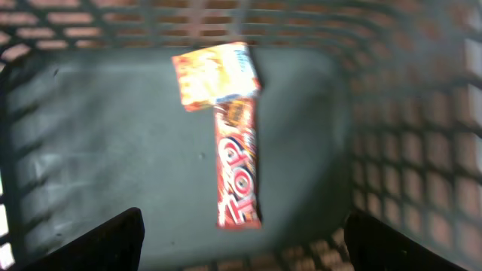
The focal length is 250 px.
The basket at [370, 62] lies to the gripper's right.
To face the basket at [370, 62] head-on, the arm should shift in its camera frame up.
